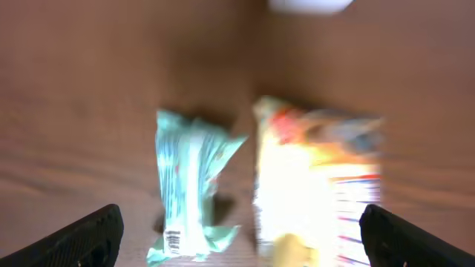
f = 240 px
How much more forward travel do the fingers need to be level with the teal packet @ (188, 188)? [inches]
Looks like 2.9in.
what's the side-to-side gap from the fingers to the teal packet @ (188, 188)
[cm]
3.7cm left, roughly.
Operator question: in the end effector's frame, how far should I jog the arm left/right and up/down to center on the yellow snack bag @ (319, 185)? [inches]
It's 2.5in right and 1.8in down.
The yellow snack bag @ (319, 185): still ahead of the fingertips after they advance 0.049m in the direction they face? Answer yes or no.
yes
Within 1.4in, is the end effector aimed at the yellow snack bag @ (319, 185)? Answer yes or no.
no
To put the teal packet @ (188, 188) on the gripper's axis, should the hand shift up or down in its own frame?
Shift down.
